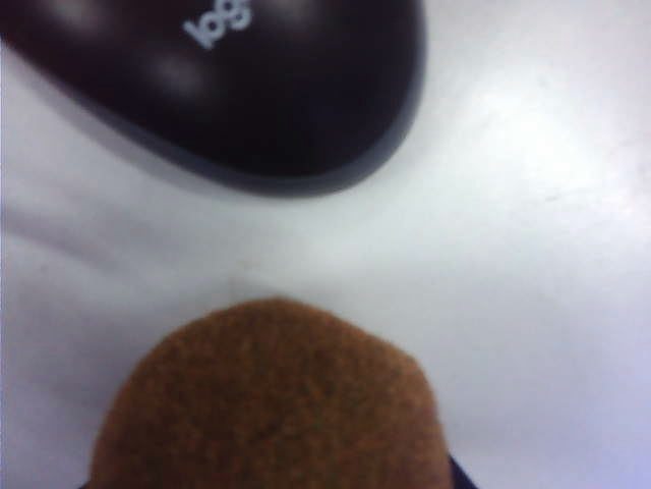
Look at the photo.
Estimate the distance from the camera to the spot at pixel x=522, y=455. (in centimetres)
Answer:
approximately 10.2 centimeters
I'm wondering how far the spot at pixel x=283, y=316 is from the spot at pixel x=274, y=396. (in centimetres)
Answer:
approximately 2.0 centimeters
What's the z-distance of the spot at pixel x=604, y=273 from the camera in centimetres?
Answer:
approximately 9.7 centimeters
Depth of the spot at pixel x=274, y=396 from the viewer in centimetres?
Answer:
approximately 7.8 centimeters
What distance separates the spot at pixel x=451, y=262 from the camera in centimetres?
Answer:
approximately 9.8 centimeters
Checking: how far is the spot at pixel x=283, y=316 from my camera right now in centimetres?
Answer:
approximately 9.4 centimeters
Quick one: depth of the spot at pixel x=588, y=114 in centimetres?
Answer:
approximately 9.4 centimeters
